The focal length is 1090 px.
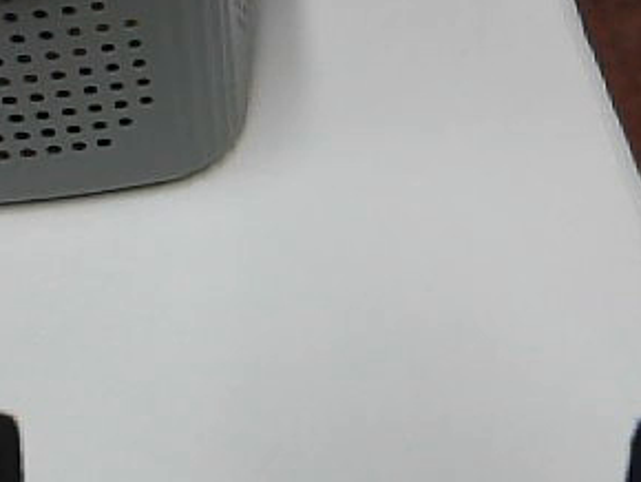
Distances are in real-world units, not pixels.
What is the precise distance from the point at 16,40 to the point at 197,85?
2.98 inches

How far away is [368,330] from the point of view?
0.436 metres

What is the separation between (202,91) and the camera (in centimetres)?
44.8

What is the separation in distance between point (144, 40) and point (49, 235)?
0.107 metres

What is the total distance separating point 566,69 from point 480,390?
7.39 inches

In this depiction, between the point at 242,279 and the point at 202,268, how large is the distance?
1.8 cm

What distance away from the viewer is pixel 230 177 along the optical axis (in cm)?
49.0

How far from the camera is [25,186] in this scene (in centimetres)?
46.7

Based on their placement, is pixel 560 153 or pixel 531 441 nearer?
pixel 531 441

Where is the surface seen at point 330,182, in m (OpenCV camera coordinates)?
(0.004, -0.026, 0.486)

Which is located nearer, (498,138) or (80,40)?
(80,40)

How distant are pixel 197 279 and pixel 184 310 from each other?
1.6 centimetres

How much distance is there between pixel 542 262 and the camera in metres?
0.455

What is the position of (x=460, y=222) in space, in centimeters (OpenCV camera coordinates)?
(6.1, -0.8, 47.0)

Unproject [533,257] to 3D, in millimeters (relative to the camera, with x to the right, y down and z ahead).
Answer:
(89, 7, 456)

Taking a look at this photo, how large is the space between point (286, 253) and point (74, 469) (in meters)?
0.124

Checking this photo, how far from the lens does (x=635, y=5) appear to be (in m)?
0.553

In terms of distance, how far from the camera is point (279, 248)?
0.463 m

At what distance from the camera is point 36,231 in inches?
18.61

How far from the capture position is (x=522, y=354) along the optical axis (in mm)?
427
